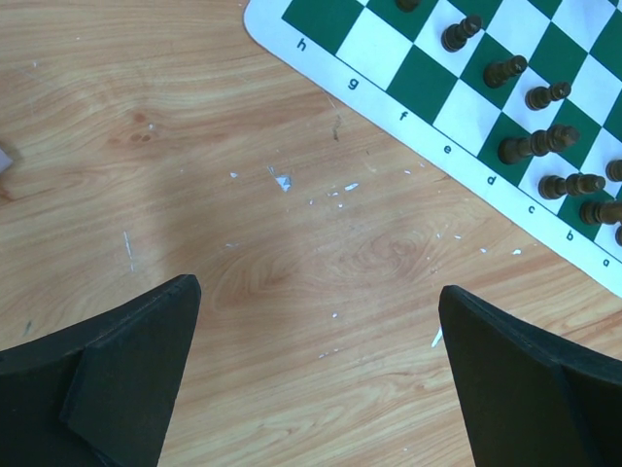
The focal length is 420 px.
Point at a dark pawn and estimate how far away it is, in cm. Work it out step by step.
Position in the image: (499, 70)
Edges: (484, 80), (525, 59)
Span in the image = √((525 - 484)² + (80 - 59)²) = 46 px
Real span ≈ 2.8 cm
Depth = focal length · real span / span in the image = 420 · 2.8 / 46 = 25.6 cm
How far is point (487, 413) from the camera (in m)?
0.106
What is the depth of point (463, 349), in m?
0.124
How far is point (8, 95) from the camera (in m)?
0.213
